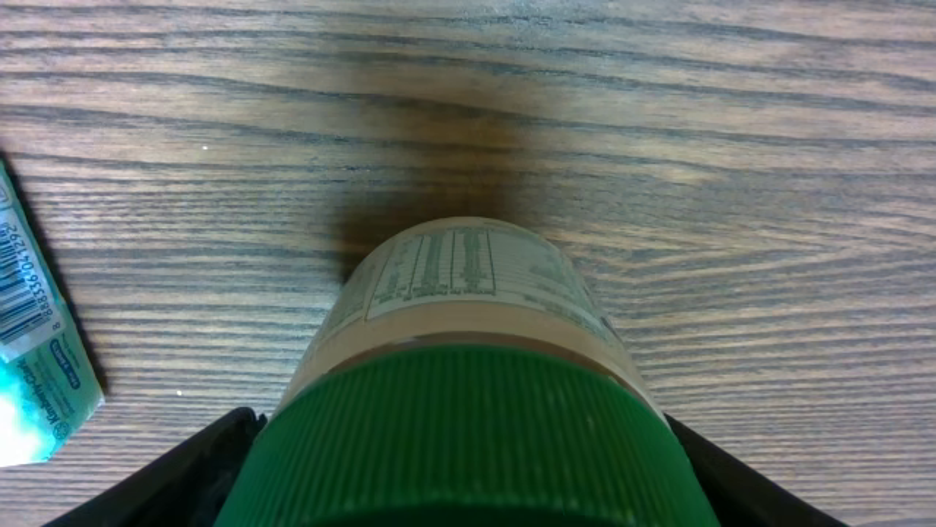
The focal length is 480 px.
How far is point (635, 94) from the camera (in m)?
0.11
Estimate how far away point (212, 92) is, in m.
0.11
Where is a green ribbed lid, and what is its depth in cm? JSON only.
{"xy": [462, 434], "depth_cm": 5.6}
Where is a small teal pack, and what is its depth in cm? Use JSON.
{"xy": [50, 388], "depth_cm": 11.6}
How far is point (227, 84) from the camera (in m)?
0.11
